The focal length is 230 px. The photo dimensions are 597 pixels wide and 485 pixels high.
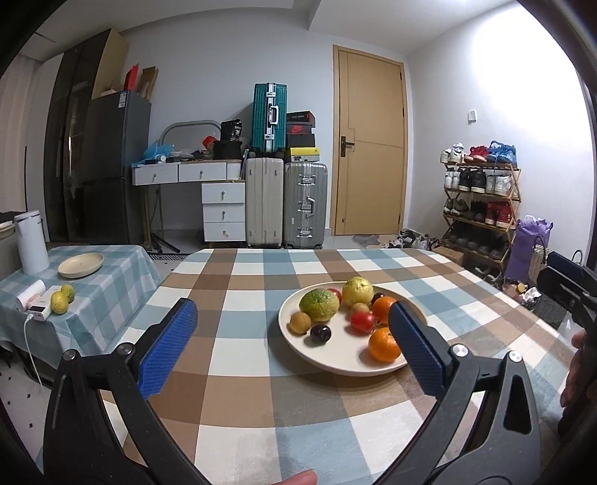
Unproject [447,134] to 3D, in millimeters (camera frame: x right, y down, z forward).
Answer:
(1564, -998, 1780)

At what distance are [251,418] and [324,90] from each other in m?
2.582

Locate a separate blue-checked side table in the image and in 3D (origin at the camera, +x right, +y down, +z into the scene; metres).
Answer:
(112, 291), at (-0.552, 0.178, 0.529)

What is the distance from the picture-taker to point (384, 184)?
2.464 meters

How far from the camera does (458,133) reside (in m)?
1.625

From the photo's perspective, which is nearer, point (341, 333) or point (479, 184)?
point (341, 333)

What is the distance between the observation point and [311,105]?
2.106m

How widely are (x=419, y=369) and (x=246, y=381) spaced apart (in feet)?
0.608

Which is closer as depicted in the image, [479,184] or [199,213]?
[479,184]

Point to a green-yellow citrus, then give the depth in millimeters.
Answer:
(319, 305), 280 millimeters

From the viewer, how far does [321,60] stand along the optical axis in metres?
1.974

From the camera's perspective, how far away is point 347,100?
2145 millimetres

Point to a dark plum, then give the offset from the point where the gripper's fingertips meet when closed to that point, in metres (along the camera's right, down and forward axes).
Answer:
(320, 333), offset (0.033, 0.082, 0.120)

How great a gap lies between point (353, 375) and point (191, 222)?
2293mm

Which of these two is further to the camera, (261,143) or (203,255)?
(261,143)

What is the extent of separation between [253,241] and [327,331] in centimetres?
164.7

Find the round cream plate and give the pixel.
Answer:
(336, 364)

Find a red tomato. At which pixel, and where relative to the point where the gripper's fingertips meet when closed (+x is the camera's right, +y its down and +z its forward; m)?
(363, 322), offset (0.090, 0.078, 0.137)

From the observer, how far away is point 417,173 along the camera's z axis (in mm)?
2367

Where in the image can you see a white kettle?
(32, 241)

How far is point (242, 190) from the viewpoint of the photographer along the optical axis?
1742 mm

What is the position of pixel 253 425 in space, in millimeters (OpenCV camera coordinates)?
(-33, 165, 144)

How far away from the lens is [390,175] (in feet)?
8.020
